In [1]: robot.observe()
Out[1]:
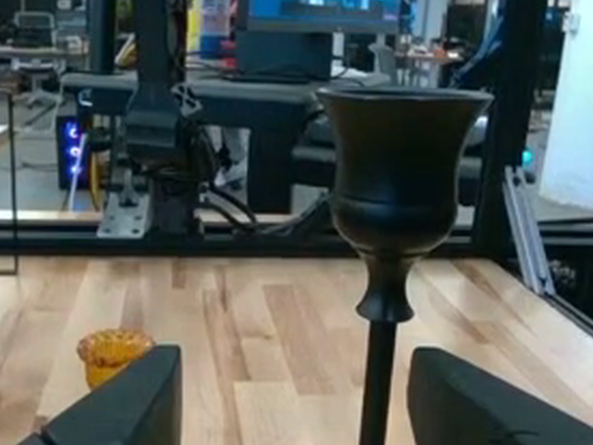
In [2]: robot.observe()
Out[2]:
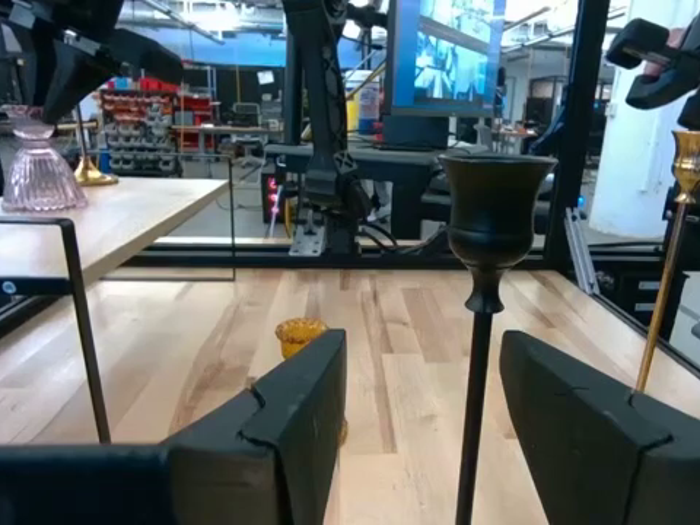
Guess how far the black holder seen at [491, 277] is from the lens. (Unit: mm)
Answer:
around 136 mm
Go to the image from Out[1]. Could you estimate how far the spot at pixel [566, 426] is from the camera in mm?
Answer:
around 79 mm
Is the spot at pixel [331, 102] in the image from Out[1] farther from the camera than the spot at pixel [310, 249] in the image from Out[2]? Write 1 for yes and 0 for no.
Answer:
0
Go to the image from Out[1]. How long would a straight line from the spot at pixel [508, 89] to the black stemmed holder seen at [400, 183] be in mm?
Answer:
around 694 mm
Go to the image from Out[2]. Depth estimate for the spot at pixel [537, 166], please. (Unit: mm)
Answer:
around 122 mm
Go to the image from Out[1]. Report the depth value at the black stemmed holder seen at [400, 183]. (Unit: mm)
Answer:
around 135 mm
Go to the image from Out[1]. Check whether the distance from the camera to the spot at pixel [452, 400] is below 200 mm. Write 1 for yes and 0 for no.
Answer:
1
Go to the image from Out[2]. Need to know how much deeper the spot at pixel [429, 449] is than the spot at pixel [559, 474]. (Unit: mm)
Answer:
around 307 mm
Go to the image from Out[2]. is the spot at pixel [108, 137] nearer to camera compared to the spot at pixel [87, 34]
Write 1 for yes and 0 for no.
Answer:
0
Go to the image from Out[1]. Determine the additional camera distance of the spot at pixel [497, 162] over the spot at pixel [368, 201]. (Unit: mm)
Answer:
around 672 mm
